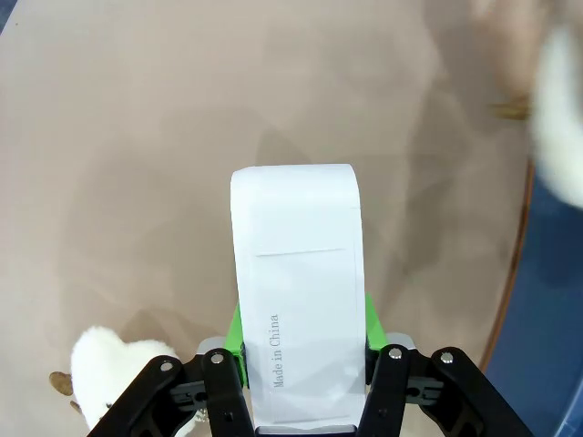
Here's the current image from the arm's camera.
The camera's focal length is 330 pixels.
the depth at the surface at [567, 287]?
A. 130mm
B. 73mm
A. 130mm

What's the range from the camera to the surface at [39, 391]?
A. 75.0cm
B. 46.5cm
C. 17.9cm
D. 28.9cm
C. 17.9cm

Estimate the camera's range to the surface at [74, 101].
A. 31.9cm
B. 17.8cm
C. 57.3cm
B. 17.8cm

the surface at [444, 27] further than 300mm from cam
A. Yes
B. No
B. No

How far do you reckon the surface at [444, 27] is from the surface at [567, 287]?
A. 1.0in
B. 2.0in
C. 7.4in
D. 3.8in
C. 7.4in

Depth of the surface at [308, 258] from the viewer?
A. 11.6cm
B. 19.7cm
A. 11.6cm

